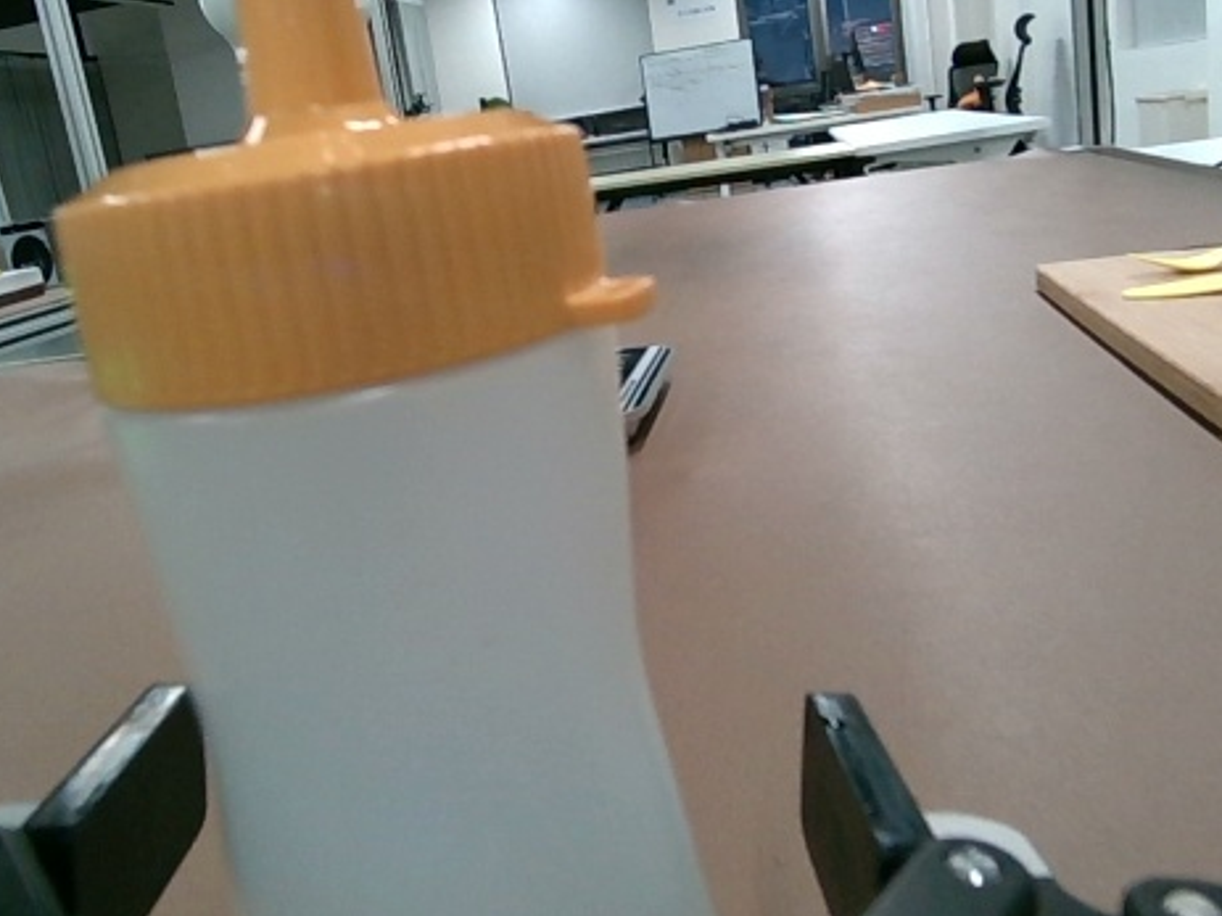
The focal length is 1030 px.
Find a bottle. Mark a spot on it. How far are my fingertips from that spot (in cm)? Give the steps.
Where the fingertips would meet: at (511, 711), depth ≈ 16.4 cm
Bottle: at (405, 574), depth ≈ 9.4 cm
Forward = object depth − fingertip depth = 9.4 − 16.4 = -7.0 cm
Right of the fingertips ≈ -0.5 cm
Down from the fingertips ≈ -3.8 cm
Total distance = √(forward² + right² + down²) = √((-7.0)² + (-0.5)² + (-3.8)²) = 8.0 cm
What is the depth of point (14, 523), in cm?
52.7
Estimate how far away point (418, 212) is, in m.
0.08
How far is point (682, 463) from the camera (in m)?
0.47
